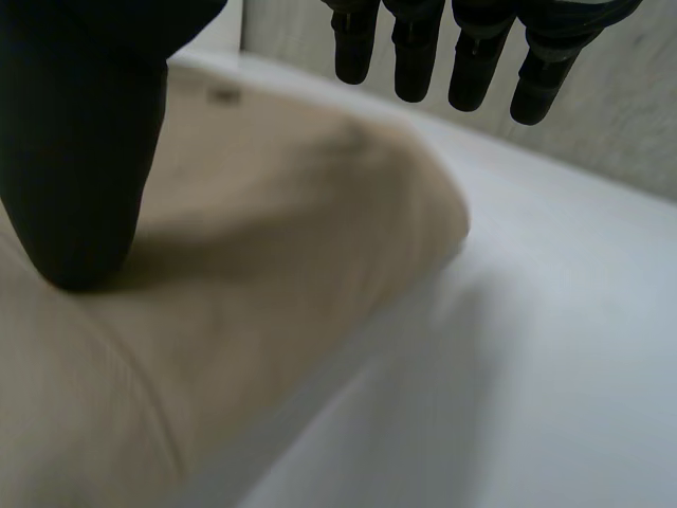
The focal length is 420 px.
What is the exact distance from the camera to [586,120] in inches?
20.01

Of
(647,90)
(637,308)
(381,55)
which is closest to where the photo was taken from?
(637,308)

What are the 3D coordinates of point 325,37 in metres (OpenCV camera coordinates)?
(-0.017, -0.371, 0.722)

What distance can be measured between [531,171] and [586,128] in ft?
0.398

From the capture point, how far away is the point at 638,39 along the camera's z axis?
1.496 ft

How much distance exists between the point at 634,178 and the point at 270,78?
0.556 m

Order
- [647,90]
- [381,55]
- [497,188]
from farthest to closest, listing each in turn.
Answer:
[381,55]
[647,90]
[497,188]

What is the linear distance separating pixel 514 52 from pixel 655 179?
23.1cm

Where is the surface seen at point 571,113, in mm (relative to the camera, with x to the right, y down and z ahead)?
(297, -171, 517)

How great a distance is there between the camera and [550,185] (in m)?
0.421

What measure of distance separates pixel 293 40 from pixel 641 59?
21.67 inches

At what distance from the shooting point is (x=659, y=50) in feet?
1.468

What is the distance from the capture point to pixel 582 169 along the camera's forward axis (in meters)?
0.527

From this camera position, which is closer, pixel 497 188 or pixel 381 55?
pixel 497 188

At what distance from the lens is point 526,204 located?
0.353m

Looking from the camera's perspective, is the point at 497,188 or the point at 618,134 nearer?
the point at 497,188

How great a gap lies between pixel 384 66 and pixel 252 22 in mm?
332

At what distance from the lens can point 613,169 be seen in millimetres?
506

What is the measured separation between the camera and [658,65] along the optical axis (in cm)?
45.2

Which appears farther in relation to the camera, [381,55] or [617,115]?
[381,55]

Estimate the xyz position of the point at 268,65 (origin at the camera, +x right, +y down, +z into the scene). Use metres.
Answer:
(-0.126, -0.351, 0.787)

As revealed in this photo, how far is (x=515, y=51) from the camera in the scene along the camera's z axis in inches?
21.16

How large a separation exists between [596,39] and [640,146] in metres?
0.135
